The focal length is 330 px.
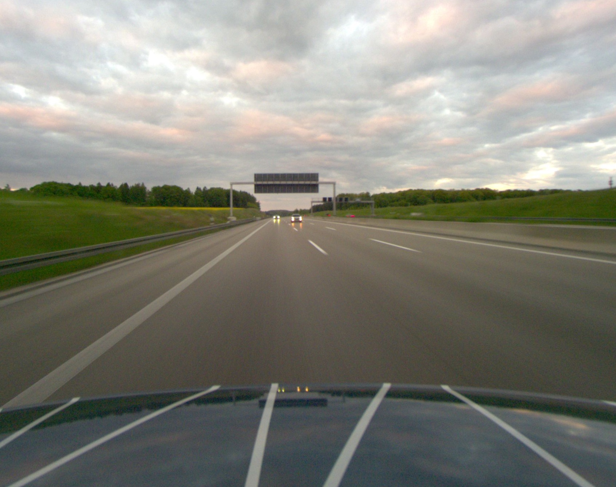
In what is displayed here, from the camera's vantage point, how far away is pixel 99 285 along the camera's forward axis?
26.0ft

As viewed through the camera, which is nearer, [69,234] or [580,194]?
[69,234]

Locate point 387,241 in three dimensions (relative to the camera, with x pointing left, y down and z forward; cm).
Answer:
(-419, -16, 1868)

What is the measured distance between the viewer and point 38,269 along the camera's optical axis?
23.4 ft

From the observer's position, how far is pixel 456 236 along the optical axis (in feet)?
64.7

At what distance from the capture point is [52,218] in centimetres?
1331

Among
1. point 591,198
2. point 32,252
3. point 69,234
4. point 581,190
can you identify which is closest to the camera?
point 32,252

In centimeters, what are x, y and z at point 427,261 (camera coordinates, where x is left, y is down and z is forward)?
(-385, 55, 1151)

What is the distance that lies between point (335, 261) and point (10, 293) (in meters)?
8.84

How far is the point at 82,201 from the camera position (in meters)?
18.2

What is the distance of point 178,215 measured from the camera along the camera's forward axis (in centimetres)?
3413

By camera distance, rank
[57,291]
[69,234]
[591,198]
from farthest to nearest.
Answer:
1. [591,198]
2. [69,234]
3. [57,291]

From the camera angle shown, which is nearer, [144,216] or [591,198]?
[144,216]

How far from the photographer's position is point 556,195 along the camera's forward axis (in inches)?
1849

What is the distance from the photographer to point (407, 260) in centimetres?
1171

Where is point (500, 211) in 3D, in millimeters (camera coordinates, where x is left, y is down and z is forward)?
(-28277, -4926, 52437)

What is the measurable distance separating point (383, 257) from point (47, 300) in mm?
9907

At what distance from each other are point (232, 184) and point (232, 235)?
135ft

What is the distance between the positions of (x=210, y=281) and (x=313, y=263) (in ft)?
12.7

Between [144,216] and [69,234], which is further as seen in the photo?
[144,216]

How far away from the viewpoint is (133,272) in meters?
9.89

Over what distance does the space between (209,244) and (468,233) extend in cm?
1431

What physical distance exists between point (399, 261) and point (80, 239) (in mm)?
12787
